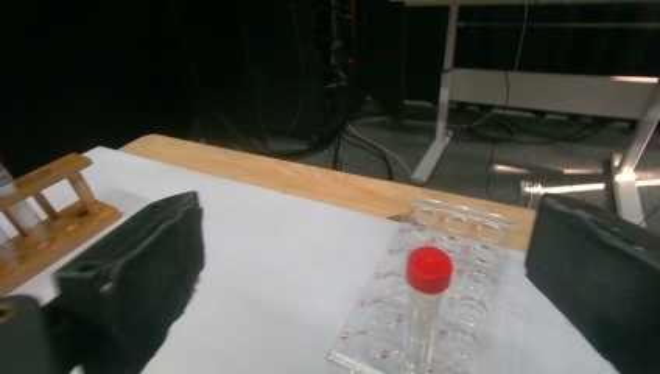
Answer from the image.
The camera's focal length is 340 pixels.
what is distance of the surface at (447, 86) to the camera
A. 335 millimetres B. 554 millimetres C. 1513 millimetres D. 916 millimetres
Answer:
C.
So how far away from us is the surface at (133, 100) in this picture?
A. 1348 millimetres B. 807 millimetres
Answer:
A.
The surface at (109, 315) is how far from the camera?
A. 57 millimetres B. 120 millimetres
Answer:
A.
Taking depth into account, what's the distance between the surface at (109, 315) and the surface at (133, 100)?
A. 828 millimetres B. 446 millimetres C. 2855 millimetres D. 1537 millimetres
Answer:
D.
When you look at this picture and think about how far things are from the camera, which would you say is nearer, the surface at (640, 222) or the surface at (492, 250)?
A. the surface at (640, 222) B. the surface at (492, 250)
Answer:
B.
